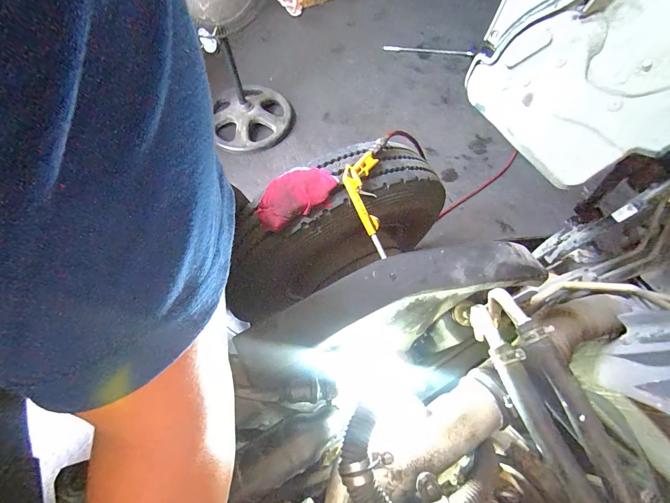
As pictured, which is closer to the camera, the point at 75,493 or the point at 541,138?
the point at 75,493

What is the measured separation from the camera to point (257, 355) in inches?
15.32

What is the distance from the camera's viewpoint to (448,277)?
1.427ft

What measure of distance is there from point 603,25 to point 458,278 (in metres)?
0.527

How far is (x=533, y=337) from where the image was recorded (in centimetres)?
34.3

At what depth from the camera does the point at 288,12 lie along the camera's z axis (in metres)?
1.936

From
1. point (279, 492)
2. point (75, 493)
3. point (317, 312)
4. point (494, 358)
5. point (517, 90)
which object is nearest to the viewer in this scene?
point (75, 493)

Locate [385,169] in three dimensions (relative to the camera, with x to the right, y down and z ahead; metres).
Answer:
(0.116, -0.190, 0.712)

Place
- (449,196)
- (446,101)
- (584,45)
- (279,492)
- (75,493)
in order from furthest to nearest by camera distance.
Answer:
(446,101), (449,196), (584,45), (279,492), (75,493)

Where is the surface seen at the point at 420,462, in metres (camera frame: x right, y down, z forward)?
(0.094, 0.233, 0.340)

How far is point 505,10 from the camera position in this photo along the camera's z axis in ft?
1.954

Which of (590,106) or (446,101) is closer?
(590,106)

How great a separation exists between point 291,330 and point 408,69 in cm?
185.3

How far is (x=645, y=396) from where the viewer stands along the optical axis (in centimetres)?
43.1

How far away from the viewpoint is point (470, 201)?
150.2cm

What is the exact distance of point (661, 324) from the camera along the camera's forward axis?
0.474 meters

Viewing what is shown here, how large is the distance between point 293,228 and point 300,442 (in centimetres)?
40.6

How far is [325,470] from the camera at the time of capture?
1.577ft

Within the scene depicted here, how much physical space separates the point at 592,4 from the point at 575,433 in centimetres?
67.1

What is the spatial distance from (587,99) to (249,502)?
0.897m

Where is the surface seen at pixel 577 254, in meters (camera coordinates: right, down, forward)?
(0.677, 0.008, 0.860)

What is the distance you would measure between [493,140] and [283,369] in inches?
67.80

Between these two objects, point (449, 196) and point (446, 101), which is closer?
point (449, 196)
